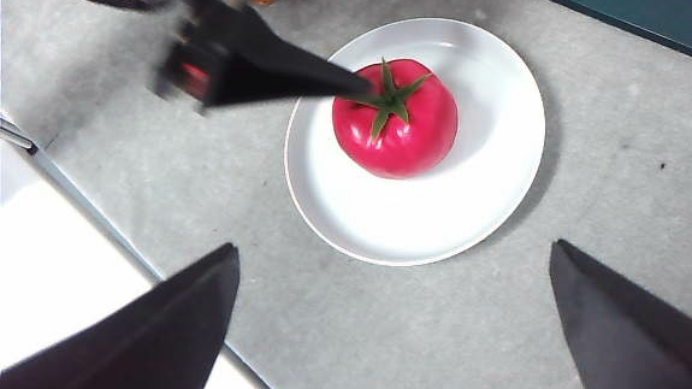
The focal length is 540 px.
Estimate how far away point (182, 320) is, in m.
0.10
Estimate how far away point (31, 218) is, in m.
0.46
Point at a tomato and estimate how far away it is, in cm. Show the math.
Pixel: (397, 130)
Endpoints: (358, 164), (434, 76)
Apparent size = √((434 − 358)² + (164 − 76)²) = 116 px
True size ≈ 7.3 cm
Depth = focal length × true size ÷ apparent size = 540 × 7.3 ÷ 116 = 34.0 cm
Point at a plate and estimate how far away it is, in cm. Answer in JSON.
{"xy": [424, 219], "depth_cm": 36.0}
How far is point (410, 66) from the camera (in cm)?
34.5
